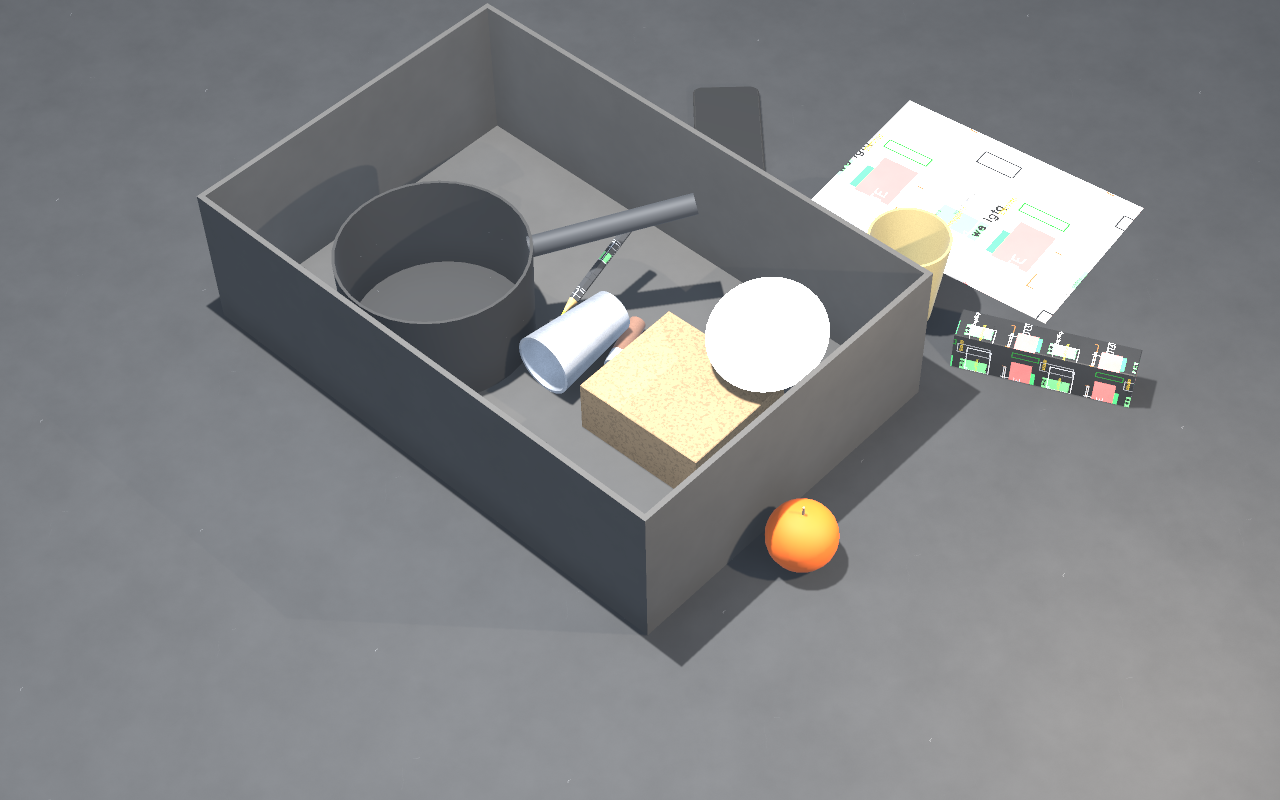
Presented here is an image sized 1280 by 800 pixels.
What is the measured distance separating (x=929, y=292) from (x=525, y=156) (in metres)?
0.55

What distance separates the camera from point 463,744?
1.94m

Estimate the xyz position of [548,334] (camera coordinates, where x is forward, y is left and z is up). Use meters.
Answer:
(2.163, 0.090, 0.065)

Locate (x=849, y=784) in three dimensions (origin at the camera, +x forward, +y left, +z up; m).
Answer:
(1.903, -0.182, -0.334)

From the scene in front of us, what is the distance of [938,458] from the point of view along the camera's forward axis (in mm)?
2141

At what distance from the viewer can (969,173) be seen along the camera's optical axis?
7.890 ft

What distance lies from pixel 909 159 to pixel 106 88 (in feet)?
3.02

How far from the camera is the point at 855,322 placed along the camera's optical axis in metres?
2.19

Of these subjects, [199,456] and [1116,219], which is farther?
[1116,219]

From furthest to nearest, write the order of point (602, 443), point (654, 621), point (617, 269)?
point (617, 269), point (602, 443), point (654, 621)

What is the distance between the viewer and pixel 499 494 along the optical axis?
6.752 ft

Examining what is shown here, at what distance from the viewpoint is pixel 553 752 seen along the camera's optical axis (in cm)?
192.9

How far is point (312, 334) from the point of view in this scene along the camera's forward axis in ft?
7.05

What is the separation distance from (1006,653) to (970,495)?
18.4 cm

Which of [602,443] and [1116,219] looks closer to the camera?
[602,443]

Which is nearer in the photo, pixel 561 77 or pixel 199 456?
pixel 199 456

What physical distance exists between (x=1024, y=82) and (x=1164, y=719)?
0.85 m

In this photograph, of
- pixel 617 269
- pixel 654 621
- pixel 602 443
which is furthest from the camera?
pixel 617 269

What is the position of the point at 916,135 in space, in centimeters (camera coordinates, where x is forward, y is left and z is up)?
(244.6, -30.8, 29.5)

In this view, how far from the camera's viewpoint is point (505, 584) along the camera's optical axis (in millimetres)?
2049

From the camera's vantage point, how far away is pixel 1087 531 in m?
2.08

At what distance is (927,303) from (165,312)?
31.17 inches

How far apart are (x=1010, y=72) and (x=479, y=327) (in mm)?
760
